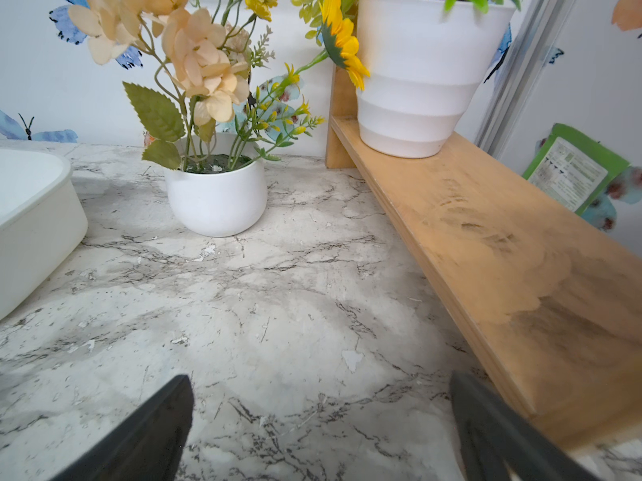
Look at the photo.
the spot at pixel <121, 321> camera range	19.9 centimeters
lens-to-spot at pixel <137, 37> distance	15.7 centimeters
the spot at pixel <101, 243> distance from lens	25.3 centimeters
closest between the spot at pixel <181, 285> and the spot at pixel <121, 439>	the spot at pixel <121, 439>
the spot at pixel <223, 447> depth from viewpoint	15.2 centimeters
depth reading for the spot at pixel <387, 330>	21.5 centimeters
